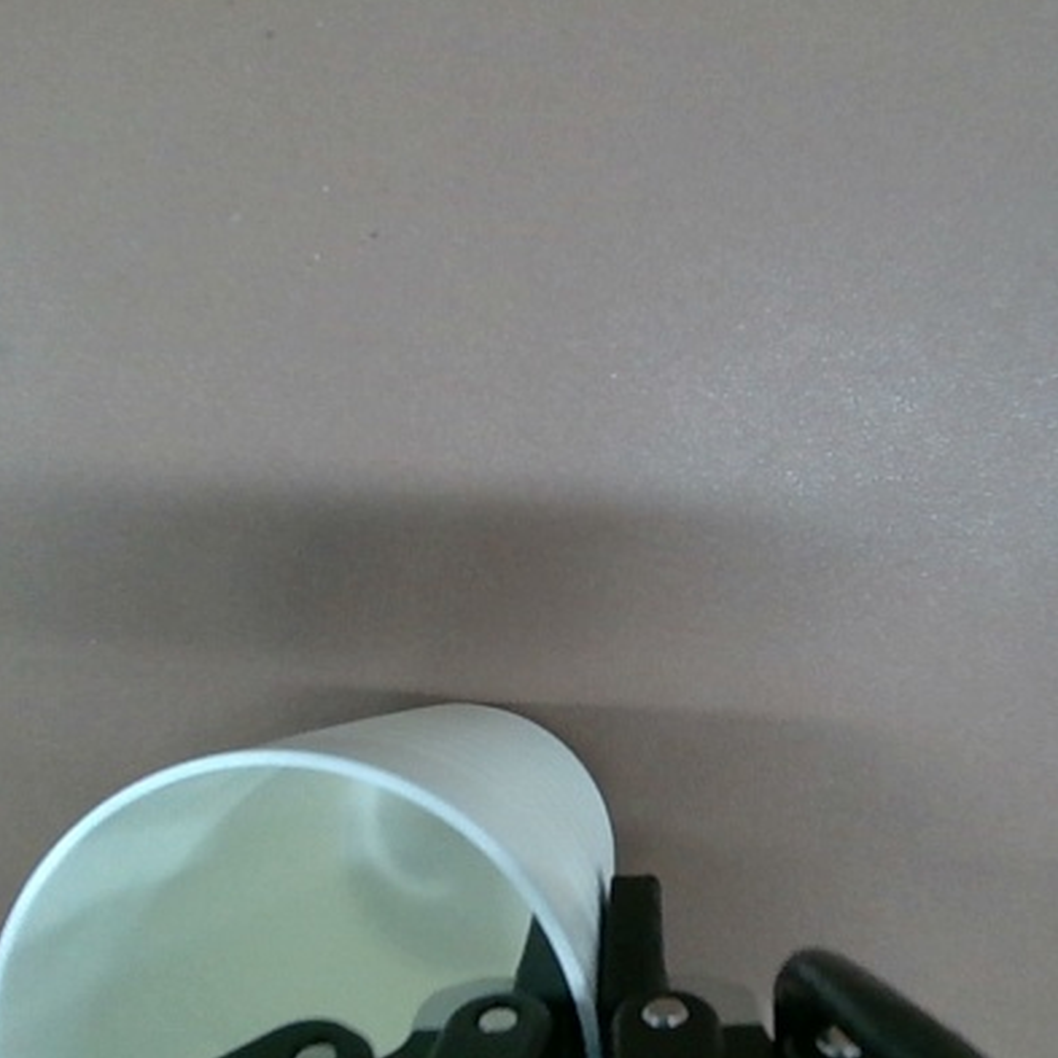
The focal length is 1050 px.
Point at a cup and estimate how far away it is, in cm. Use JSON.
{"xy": [351, 870], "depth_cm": 20.7}
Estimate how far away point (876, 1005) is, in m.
0.118
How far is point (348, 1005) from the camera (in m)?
0.194
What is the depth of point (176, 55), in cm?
19.5
